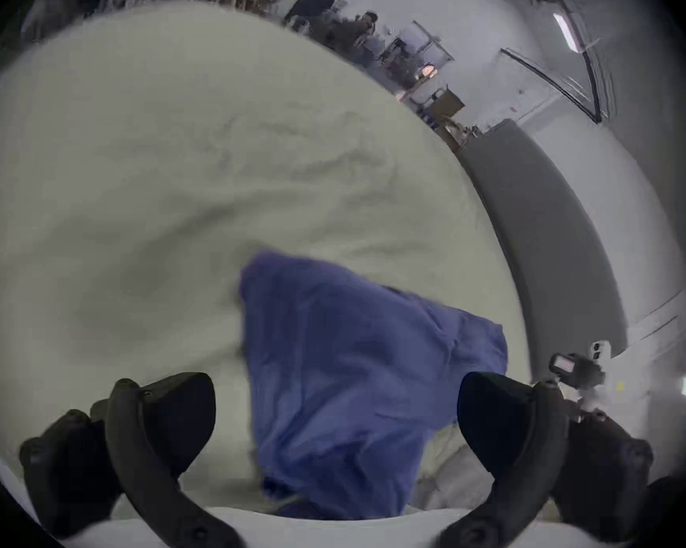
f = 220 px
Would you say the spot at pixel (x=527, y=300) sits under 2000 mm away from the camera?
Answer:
Yep
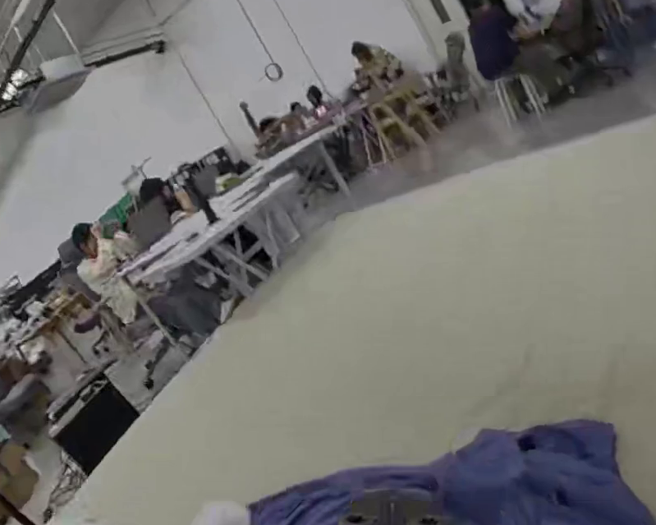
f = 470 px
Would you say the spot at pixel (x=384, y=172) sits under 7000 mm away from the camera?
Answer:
Yep
